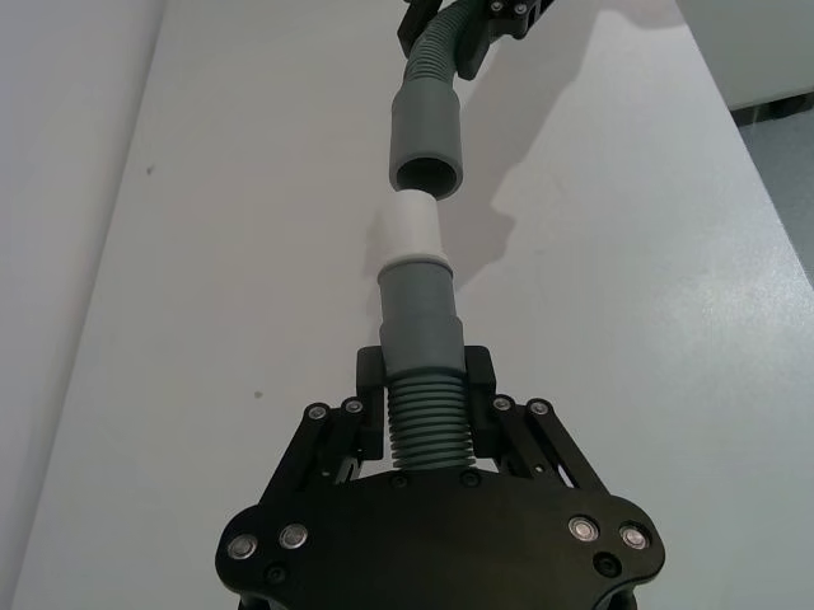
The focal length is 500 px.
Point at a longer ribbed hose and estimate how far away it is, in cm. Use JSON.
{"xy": [427, 403], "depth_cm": 14.2}
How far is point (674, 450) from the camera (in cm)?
21.8
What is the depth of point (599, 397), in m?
0.24
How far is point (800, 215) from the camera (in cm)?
86.9
